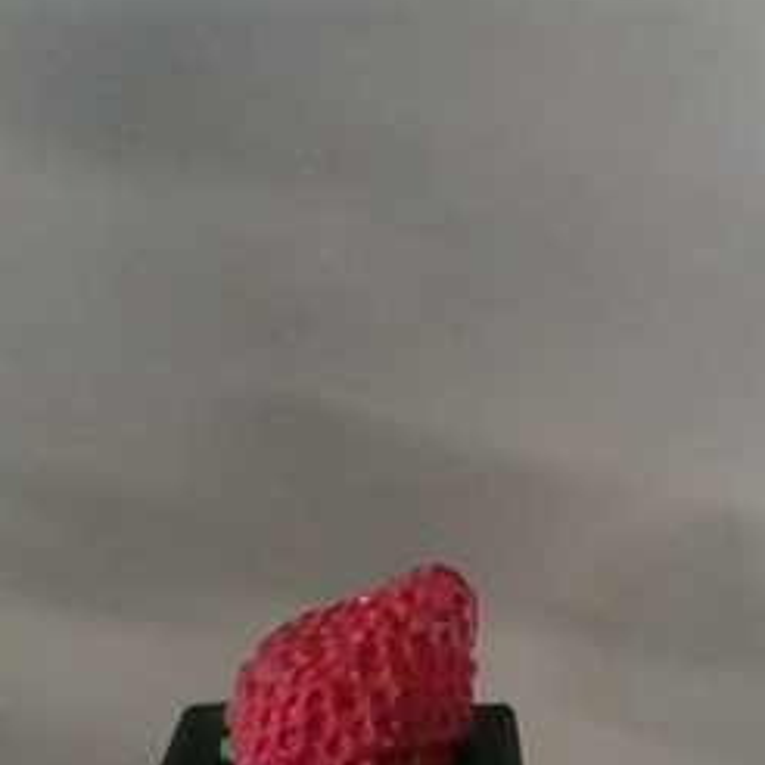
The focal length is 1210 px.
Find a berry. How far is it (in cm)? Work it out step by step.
Pixel: (359, 707)
Opposite edges: (234, 683), (467, 739)
Span in the image = √((467 − 234)² + (739 − 683)²) = 240 px
Real span ≈ 2.8 cm
Distance = focal length × real span ÷ span in the image = 1210 × 2.8 ÷ 240 = 14.1 cm
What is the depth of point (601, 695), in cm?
21.5
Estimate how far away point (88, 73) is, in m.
0.213
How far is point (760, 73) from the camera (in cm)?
18.4
